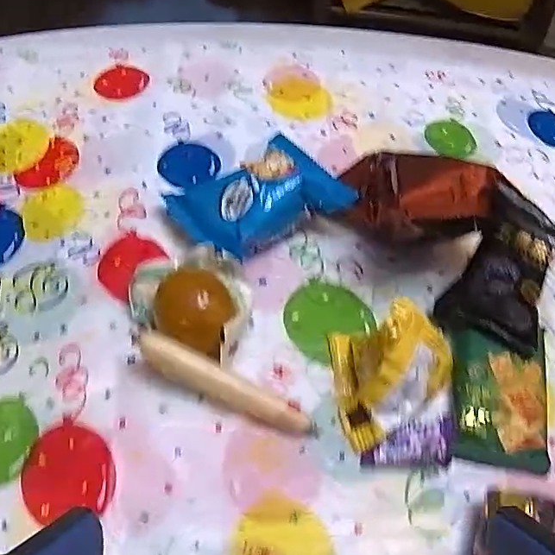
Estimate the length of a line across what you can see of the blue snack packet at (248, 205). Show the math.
Physical size ≈ 7.8 cm
Opposite edges: (189, 237), (320, 167)
Apparent size = sqrt((320 - 189)^2 + (237 - 167)^2) = 149 px
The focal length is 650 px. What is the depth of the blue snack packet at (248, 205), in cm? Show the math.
Distance = focal length * physical size / apparent size = 650 * 7.8 / 149 = 34.0 cm
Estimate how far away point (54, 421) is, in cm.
26.6
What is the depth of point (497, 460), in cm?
27.5
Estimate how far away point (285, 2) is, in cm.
201.0
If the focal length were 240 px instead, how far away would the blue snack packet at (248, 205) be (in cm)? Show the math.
Distance = focal length * physical size / apparent size = 240 * 7.8 / 149 = 12.6 cm
